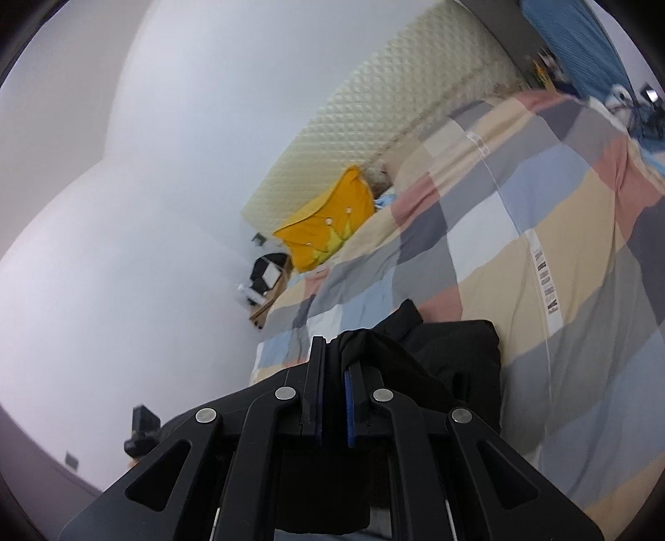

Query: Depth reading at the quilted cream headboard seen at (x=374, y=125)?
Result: Roughly 1.00 m from the viewpoint.
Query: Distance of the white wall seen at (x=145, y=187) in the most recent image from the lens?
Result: The camera is 1.61 m from the white wall seen at (x=145, y=187) in the most recent image.
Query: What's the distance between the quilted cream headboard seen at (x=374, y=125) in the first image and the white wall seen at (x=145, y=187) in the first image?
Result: I'd say 1.83 m.
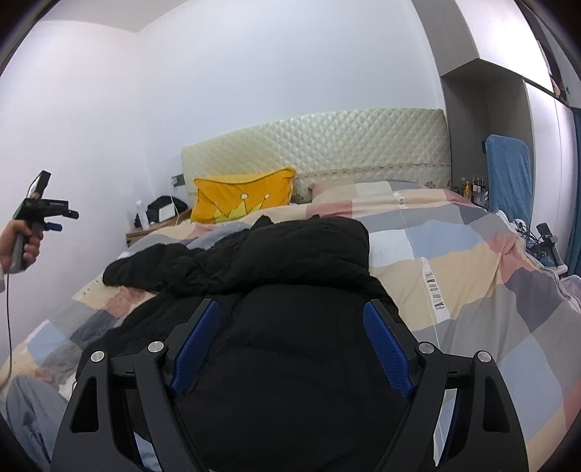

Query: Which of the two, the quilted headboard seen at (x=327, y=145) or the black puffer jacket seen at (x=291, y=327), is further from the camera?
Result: The quilted headboard is deeper.
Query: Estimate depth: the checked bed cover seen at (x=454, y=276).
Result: Looks like 0.40 m.
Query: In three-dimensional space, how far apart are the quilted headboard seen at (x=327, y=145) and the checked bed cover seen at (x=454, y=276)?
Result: The distance is about 0.99 m.
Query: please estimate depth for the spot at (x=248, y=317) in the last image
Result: I'd say 0.32 m.
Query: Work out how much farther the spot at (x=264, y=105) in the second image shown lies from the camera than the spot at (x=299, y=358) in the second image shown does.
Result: Depth difference is 0.96 m.
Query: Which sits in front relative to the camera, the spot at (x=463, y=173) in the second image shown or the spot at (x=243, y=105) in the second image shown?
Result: Pretty sure it's the spot at (x=463, y=173) in the second image shown.
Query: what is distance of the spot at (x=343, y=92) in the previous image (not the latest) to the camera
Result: The spot at (x=343, y=92) in the previous image (not the latest) sits about 0.92 m away.
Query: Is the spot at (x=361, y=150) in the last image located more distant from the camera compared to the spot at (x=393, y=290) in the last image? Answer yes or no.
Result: yes
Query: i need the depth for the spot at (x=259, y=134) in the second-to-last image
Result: It's 1.22 m away.
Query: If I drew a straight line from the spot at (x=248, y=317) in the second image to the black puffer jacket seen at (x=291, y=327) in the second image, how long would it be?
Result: approx 0.07 m
